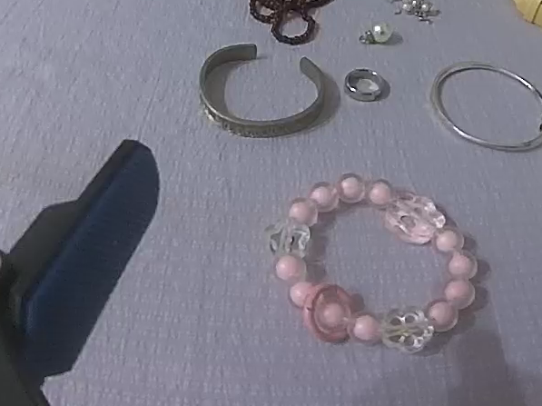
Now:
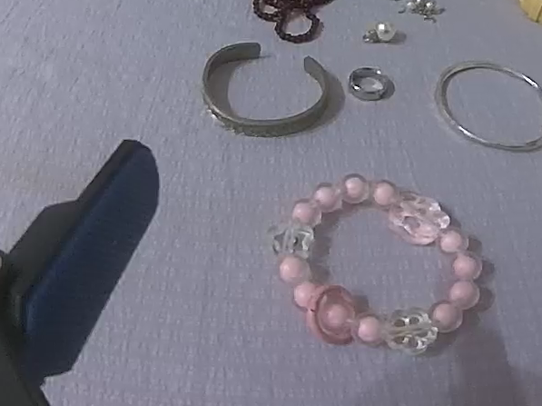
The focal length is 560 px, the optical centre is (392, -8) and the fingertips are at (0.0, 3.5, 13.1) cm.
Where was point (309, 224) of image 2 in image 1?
[306, 223]
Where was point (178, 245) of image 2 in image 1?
[176, 244]
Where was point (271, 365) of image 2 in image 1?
[268, 363]
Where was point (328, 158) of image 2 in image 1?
[324, 158]
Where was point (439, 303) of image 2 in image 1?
[435, 302]
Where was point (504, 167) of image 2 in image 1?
[500, 167]
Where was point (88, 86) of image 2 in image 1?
[86, 86]
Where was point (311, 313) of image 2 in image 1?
[308, 312]
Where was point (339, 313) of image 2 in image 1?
[336, 312]
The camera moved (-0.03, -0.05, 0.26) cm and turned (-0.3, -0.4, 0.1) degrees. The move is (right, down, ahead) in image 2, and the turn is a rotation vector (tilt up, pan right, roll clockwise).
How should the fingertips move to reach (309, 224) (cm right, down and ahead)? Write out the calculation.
Match in image 1: (306, 223)
Lens distortion: too large to triangulate
Depth by eye ≈ 21.8 cm
Right of the camera ≈ -3.5 cm
Down from the camera ≈ 9.7 cm
From the fingertips = (right, down, depth) - fingertips = (-3.5, 9.7, 21.8) - (0.0, 3.5, 13.1) = (-3.5, 6.2, 8.7) cm
Would the fingertips close on that exact spot? no
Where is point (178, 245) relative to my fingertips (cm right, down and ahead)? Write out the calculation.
Match in image 1: (176, 244)
Lens distortion: too large to triangulate
Depth by eye ≈ 19.8 cm
Right of the camera ≈ -8.7 cm
Down from the camera ≈ 10.3 cm
From the fingertips = (right, down, depth) - fingertips = (-8.7, 10.3, 19.8) - (0.0, 3.5, 13.1) = (-8.7, 6.8, 6.7) cm
Would the fingertips close on that exact spot? no
